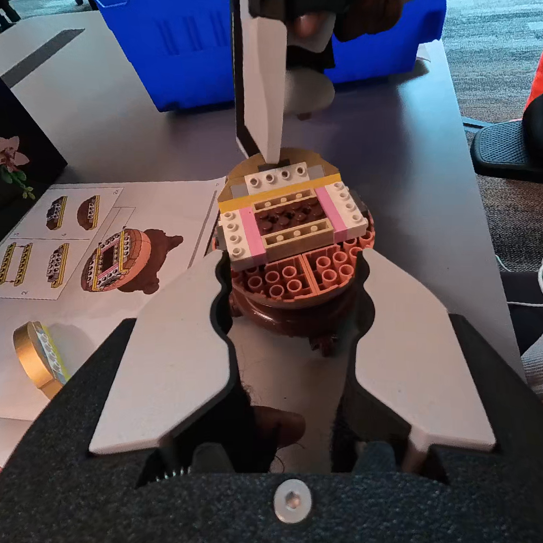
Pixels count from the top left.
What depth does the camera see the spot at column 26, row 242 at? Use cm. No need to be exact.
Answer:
28 centimeters
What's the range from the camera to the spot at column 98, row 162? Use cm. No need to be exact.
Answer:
33 centimeters
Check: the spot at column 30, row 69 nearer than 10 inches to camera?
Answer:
nope
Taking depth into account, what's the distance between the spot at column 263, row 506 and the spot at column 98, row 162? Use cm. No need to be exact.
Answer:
36 centimeters
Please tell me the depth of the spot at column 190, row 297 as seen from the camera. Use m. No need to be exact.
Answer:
0.10 meters
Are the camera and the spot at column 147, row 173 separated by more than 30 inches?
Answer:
nope
